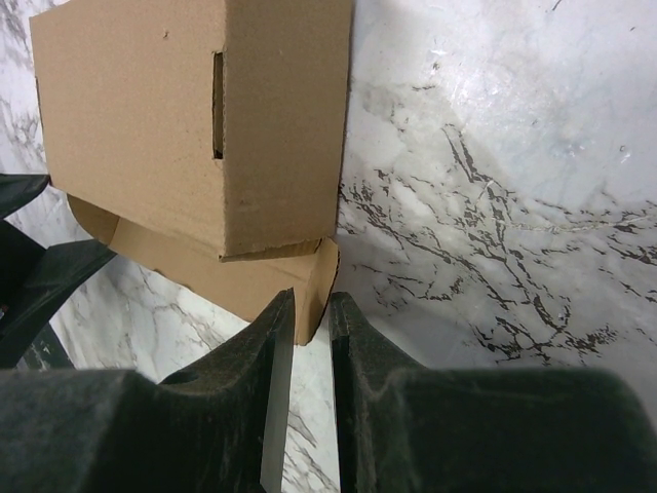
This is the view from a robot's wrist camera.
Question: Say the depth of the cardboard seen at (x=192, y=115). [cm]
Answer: 12.7

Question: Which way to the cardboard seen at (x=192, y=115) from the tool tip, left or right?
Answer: left

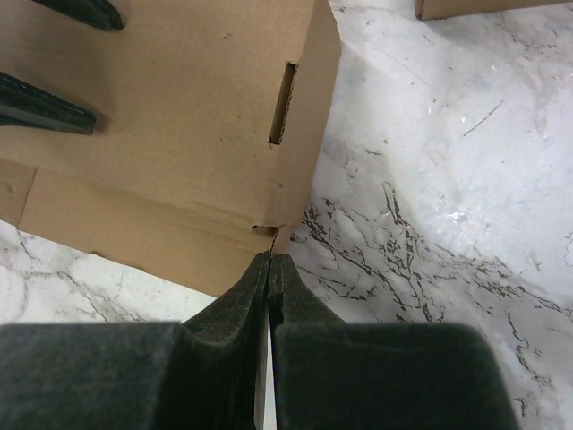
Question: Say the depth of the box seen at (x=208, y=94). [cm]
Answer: 13.1

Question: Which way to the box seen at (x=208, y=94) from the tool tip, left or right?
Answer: left

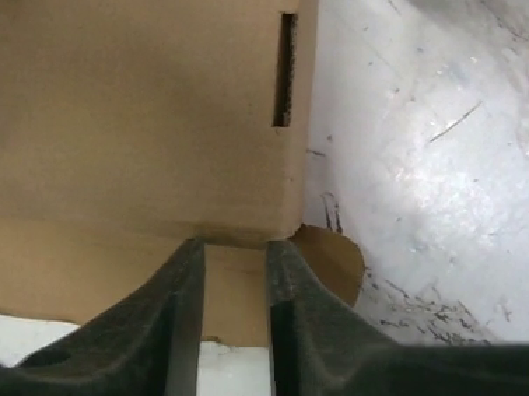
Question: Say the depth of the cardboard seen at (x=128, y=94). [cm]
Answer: 15.0

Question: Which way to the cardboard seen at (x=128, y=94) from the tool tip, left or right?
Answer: left

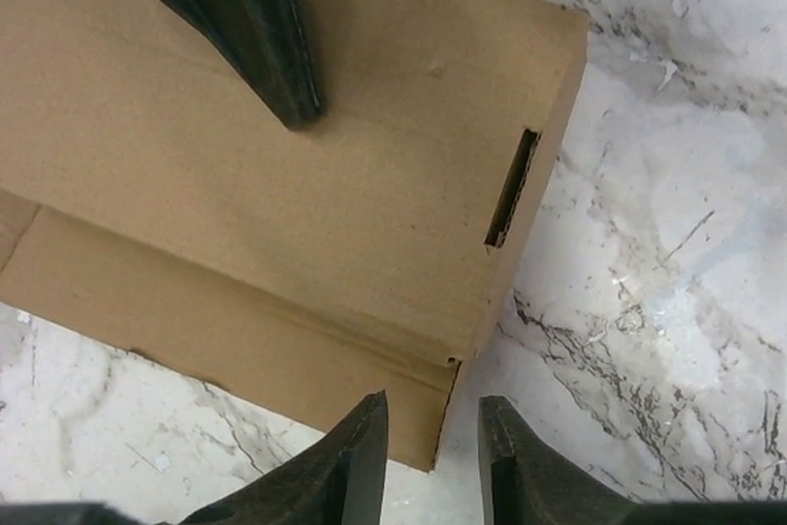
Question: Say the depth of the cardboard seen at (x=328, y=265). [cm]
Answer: 14.7

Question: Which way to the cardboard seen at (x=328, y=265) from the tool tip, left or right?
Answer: left

